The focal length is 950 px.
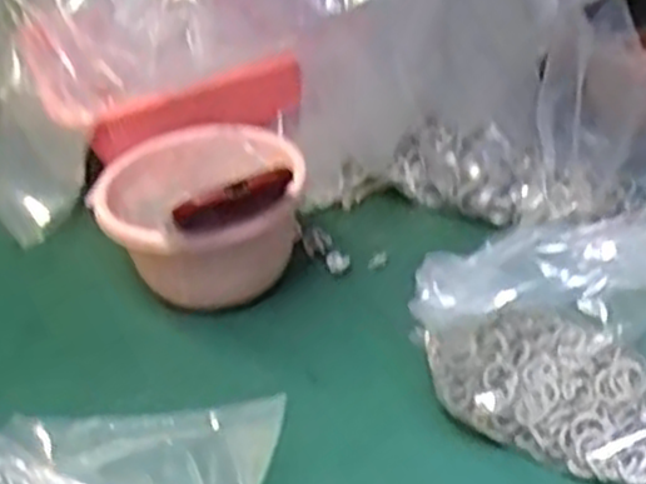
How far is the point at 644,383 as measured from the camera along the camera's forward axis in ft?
1.777

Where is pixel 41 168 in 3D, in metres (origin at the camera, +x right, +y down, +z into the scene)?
(-0.230, -0.060, 0.798)

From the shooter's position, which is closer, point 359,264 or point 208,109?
point 359,264

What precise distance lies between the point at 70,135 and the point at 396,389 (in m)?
0.358

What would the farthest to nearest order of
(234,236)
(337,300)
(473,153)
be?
1. (473,153)
2. (337,300)
3. (234,236)

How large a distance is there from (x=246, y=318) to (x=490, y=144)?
24.0 cm

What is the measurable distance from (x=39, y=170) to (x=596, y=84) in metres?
0.451

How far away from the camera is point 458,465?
1.852 feet

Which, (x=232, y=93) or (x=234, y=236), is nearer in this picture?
(x=234, y=236)

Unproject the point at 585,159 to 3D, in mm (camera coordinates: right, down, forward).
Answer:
(198, -62, 708)

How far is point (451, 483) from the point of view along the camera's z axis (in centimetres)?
55.7

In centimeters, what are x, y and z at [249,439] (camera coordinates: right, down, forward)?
(-3.9, 10.5, 51.0)

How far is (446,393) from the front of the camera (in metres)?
0.574

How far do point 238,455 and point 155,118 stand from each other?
1.207 feet

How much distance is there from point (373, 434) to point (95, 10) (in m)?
0.456

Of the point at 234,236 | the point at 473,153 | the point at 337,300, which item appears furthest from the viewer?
the point at 473,153

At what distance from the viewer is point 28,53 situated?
81.6cm

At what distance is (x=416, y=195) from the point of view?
2.570ft

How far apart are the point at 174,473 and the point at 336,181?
320mm

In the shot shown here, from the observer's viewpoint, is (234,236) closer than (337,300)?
Yes

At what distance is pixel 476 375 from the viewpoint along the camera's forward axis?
56.1cm

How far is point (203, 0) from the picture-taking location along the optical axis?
0.835m

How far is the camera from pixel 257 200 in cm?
61.3
